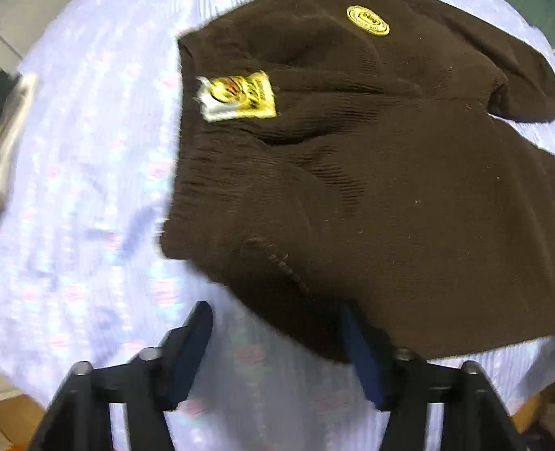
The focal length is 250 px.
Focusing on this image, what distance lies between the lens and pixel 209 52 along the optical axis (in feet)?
0.45

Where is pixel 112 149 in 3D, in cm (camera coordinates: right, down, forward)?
(-13.6, -6.6, 16.9)

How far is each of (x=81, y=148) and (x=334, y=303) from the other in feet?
0.81

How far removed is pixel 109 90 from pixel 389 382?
29.9 cm

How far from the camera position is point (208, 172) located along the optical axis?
0.12 m

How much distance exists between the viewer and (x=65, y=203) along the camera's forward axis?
0.17 meters

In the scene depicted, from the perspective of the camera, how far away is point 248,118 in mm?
128

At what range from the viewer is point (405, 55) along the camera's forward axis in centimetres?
14.6

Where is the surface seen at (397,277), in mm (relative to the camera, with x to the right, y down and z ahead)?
(63, 26, 118)

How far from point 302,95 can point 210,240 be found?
0.10 meters

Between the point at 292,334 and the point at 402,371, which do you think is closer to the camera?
the point at 402,371

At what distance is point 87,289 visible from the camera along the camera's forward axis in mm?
148

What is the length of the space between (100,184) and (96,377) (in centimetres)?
15.9

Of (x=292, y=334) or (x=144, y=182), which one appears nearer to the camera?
(x=292, y=334)

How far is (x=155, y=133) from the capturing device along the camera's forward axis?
0.17 metres

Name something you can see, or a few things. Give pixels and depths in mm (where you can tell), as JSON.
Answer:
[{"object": "lilac flowered cloth", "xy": [88, 194], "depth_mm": 164}, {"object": "round yellow badge", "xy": [367, 20]}, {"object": "yellow label", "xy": [238, 96], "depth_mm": 128}]

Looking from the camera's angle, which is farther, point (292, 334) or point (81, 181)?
point (81, 181)

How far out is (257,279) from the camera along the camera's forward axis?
0.405 ft
